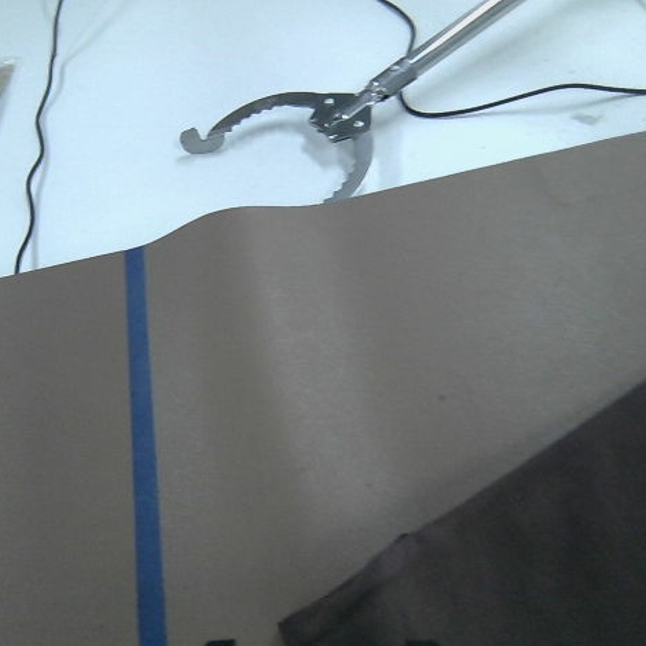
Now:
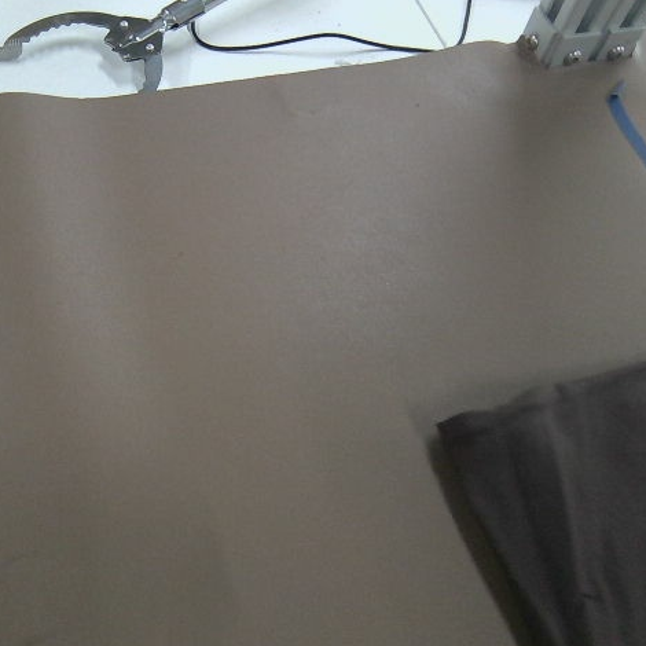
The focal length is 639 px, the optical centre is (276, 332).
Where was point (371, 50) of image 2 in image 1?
[616, 97]
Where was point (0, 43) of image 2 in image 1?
[203, 135]
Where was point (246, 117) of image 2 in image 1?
[504, 214]
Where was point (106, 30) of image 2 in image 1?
[310, 111]
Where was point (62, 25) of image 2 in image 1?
[264, 109]
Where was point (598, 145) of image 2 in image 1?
out of view
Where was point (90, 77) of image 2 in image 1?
[293, 162]
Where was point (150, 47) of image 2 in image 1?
[358, 124]
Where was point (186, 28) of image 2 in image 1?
[395, 97]
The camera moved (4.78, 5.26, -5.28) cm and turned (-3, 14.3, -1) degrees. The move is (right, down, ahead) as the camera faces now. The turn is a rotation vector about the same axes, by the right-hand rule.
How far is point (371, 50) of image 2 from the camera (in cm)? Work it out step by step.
Match in image 1: (616, 97)
Lens distortion: small
Corrected for the turn = (616, 97) rotated by (3, -14.3, 1) degrees = (440, 86)
Parallax in x = 440 - 371 = 69 px
Pixels from centre = 440 - 276 = 164 px
Depth = (focal length × move right - pixels from centre × move ahead) / parallax = (639 × 4.78 - 164 × (-5.28)) / 69 = (3054.42 - (-865.92)) / 69 = 3920.34 / 69 = 56.8 cm
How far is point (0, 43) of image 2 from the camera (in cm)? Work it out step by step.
Match in image 1: (203, 135)
Lens distortion: small
Corrected for the turn = (203, 135) rotated by (3, -14.3, 1) degrees = (34, 81)
Parallax in y = 81 - 43 = 38 px
Pixels from centre = 81 - 332 = -251 px
Depth = (focal length × move down - pixels from centre × move ahead) / parallax = (639 × 5.26 - (-251) × (-5.28)) / 38 = (3361.14 - 1325.28) / 38 = 2035.86 / 38 = 53.6 cm
